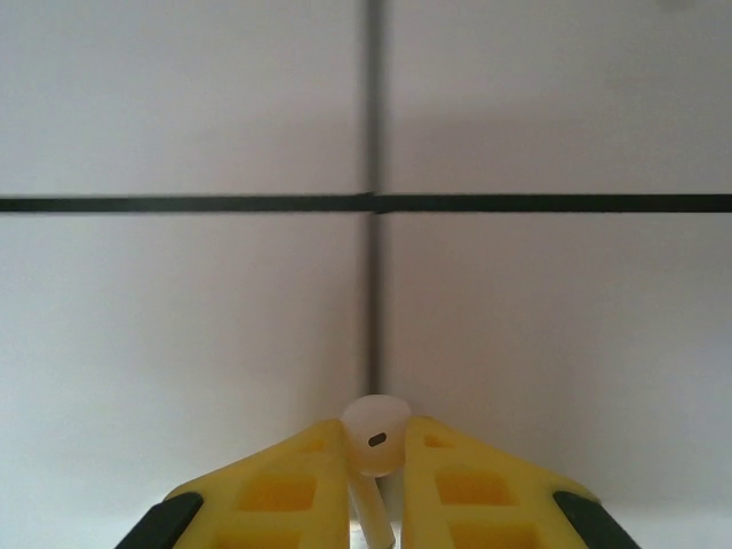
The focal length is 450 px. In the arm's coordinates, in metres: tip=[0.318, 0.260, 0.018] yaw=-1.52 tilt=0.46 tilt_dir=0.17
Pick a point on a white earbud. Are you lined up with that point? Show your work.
White earbud: pixel (379, 429)
Going straight down, the gripper lands at: (375, 445)
Error right in the image ≈ 0.001 m
Error up in the image ≈ 0.004 m
Image right, in the arm's axes = (cos(yaw), sin(yaw)) = (cos(-1.52), sin(-1.52)) = (0.051, -0.999)
Image up, in the arm's axes = (-sin(yaw), cos(yaw)) = (0.999, 0.051)
Move = error right × image right + error up × image up = 0.001 × (0.051, -0.999) + 0.004 × (0.999, 0.051) = (0.004, -0.001) m
Target = tip + move = (0.318, 0.260) + (0.004, -0.001) = (0.322, 0.259) m
Distance to move = √(0.004² + (-0.001)²) = 0.004 m
Lined up (within 0.02 m)? 0.004 < 0.02, so yes
